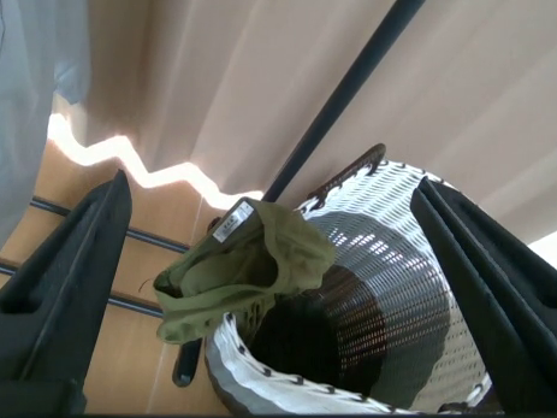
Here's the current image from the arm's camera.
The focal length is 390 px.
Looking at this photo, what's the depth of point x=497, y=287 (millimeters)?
106
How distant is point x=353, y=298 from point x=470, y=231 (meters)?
0.788
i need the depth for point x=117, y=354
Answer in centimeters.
66.9
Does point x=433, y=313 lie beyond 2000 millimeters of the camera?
no
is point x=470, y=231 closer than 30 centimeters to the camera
yes
